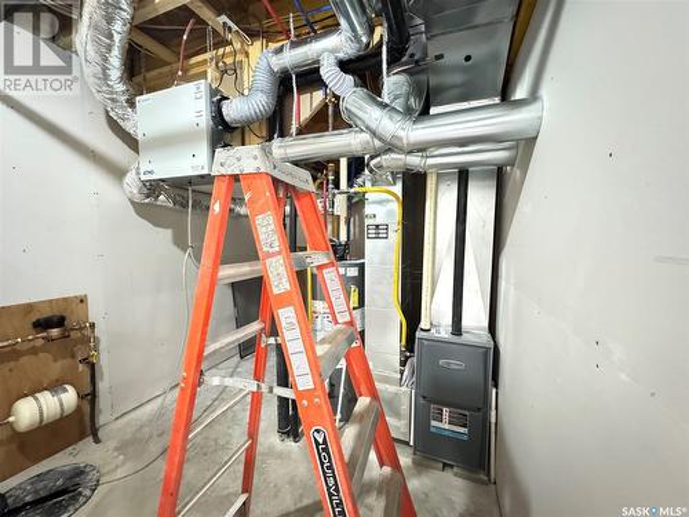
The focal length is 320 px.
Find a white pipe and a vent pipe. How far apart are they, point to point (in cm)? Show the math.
White pipe: pixel (429, 250), depth ~ 204.4 cm
Vent pipe: pixel (459, 251), depth ~ 192.8 cm
Offset across the image ~ 15.0 cm
Depth offset = 204.4 - 192.8 = 11.6 cm
Distance = sqrt(offset across the image**2 + depth offset**2) = sqrt(15.0**2 + 11.6**2) = 19.0 cm
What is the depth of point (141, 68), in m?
2.457
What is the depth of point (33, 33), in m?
1.991
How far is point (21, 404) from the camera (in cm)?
185.0
